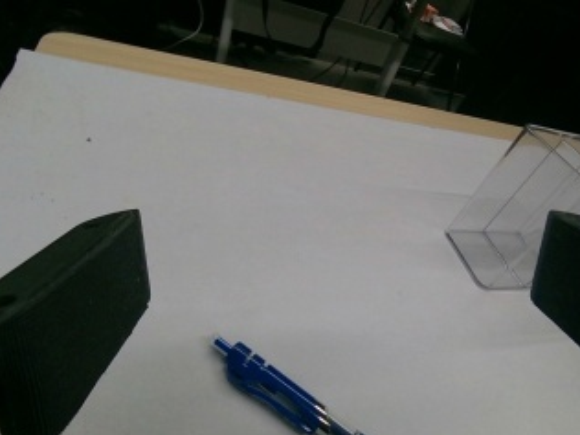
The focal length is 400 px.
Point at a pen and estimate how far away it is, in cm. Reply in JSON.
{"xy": [256, 377], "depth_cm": 17.9}
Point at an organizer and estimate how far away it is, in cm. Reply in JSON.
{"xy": [564, 171], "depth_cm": 23.0}
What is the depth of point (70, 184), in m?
0.23
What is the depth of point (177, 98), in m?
0.34
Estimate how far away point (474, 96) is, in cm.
148.2
